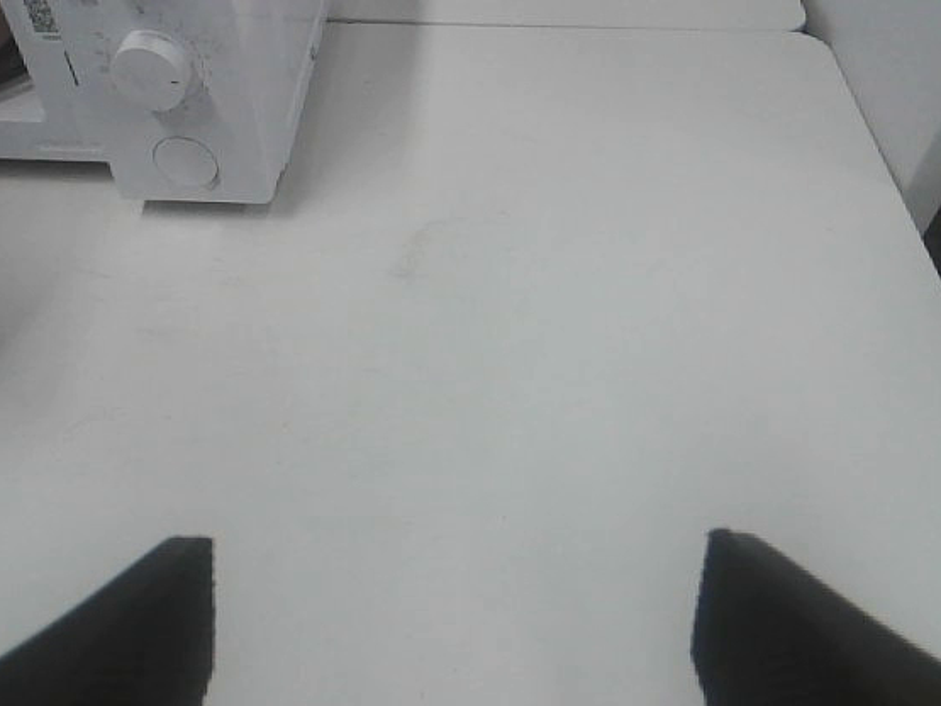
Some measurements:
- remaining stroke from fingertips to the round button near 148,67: 14 in.
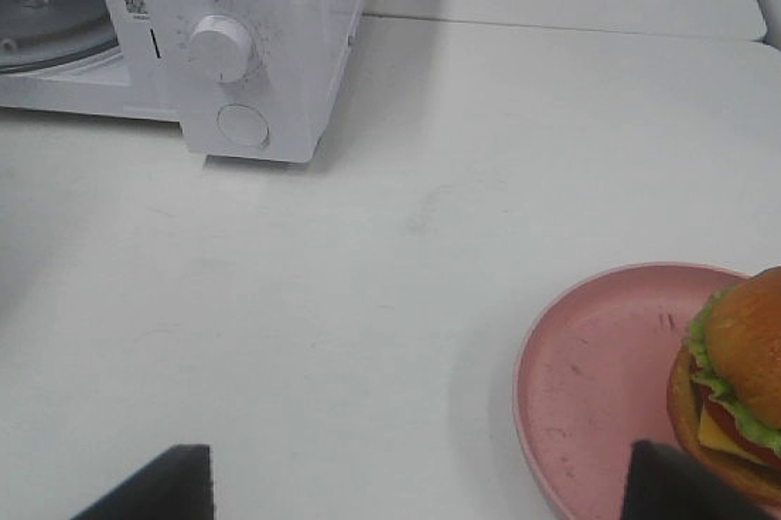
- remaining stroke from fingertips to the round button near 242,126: 17 in.
